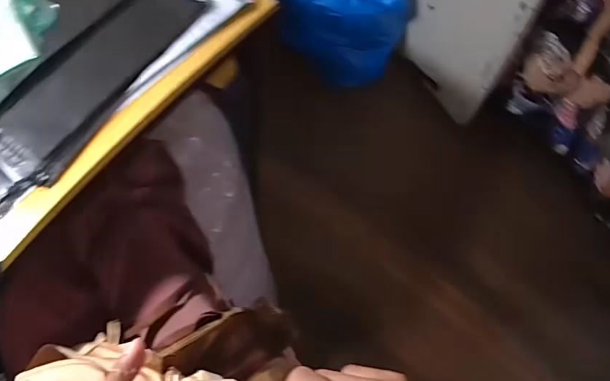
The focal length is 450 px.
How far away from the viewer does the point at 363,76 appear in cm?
135.3

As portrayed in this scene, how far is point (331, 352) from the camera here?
4.182 feet

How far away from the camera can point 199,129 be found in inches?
29.55

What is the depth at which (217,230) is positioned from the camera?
0.74 meters

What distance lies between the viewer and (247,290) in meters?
0.80

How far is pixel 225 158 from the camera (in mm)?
758

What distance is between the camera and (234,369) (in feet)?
1.46

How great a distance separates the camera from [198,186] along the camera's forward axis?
2.381 feet

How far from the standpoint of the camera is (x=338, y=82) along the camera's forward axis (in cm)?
133.2
